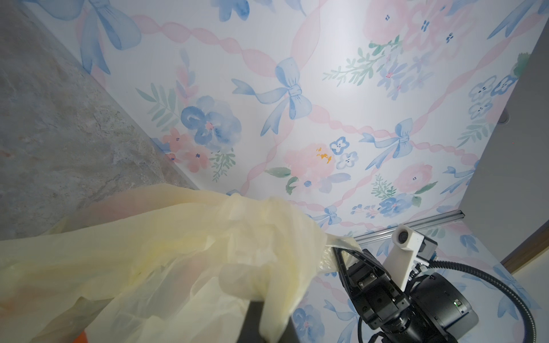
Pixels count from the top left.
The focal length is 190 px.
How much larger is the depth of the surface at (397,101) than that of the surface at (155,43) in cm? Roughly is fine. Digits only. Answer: 15
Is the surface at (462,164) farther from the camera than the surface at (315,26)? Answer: Yes.
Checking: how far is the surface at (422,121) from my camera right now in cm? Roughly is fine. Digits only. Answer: 57
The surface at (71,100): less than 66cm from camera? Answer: Yes.
